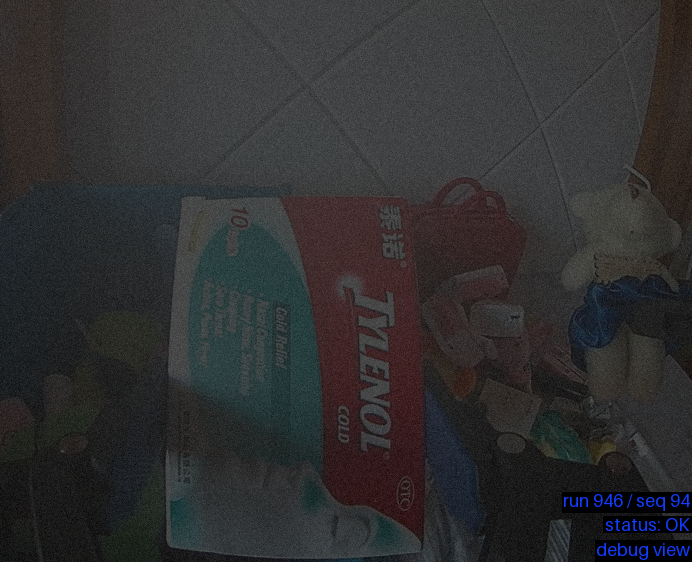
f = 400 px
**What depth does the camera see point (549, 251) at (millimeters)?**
1127 millimeters

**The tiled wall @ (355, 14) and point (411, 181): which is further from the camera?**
point (411, 181)

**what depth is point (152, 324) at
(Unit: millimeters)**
590 millimeters

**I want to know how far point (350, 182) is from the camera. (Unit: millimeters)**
796 millimeters

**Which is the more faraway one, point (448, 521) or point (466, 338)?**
point (466, 338)

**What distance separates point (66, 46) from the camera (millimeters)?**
464 millimeters

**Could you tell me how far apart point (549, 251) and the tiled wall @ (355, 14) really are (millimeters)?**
886 millimeters

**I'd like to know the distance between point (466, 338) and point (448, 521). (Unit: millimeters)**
279 millimeters

